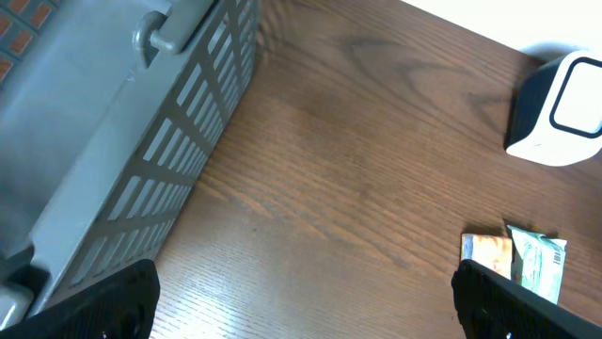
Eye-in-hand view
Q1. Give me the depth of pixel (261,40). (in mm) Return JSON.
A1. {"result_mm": 407}

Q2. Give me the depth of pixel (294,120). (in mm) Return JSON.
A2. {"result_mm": 397}

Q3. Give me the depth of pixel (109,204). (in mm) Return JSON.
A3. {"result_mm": 145}

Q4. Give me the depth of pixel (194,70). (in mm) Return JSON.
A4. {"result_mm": 174}

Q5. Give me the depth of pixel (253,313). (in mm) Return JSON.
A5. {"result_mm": 359}

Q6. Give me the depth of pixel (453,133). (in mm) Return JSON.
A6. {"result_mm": 416}

